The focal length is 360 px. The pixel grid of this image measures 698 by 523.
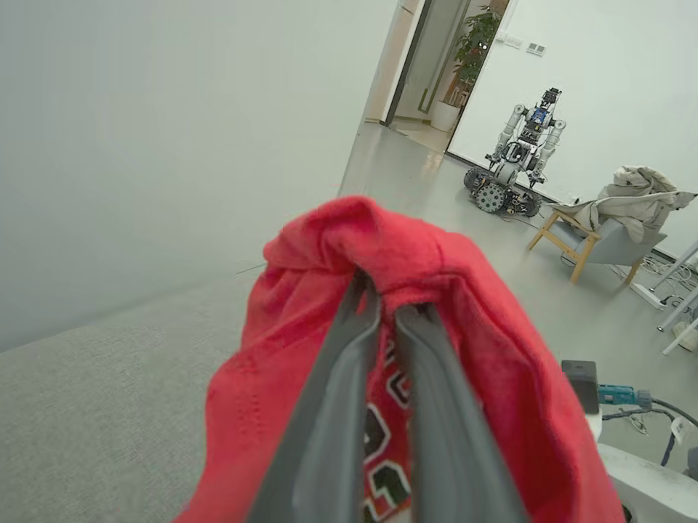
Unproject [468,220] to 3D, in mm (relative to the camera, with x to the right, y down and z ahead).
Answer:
(881, -305, 2548)

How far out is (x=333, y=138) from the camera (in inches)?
41.87

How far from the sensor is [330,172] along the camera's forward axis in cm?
114.3

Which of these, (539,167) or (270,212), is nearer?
(270,212)

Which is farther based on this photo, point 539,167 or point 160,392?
point 539,167

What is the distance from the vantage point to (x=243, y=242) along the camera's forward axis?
39.75 inches

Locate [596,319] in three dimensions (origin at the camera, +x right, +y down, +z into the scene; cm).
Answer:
(140.8, 33.1, 191.3)

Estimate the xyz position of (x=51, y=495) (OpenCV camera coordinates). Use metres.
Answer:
(-0.221, 0.175, 0.270)

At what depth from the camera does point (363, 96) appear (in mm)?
1060

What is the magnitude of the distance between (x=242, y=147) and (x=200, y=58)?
0.697 feet

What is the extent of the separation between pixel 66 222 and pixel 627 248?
2.742 m

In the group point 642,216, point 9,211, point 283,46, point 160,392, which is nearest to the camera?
point 160,392

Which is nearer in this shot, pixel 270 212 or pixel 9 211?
pixel 9 211

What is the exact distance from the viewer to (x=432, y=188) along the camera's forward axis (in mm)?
2896

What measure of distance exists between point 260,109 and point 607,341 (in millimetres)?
1958

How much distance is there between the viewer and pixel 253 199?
94.2cm

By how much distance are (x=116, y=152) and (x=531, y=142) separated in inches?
114.39

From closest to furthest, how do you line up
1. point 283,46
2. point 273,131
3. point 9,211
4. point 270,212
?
1. point 9,211
2. point 283,46
3. point 273,131
4. point 270,212

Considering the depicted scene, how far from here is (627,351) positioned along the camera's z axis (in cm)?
171.8

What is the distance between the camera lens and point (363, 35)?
3.043 feet

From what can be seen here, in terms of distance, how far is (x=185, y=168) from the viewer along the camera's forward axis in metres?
0.740

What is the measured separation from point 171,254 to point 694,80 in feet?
12.243

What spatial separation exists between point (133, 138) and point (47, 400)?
46.6cm
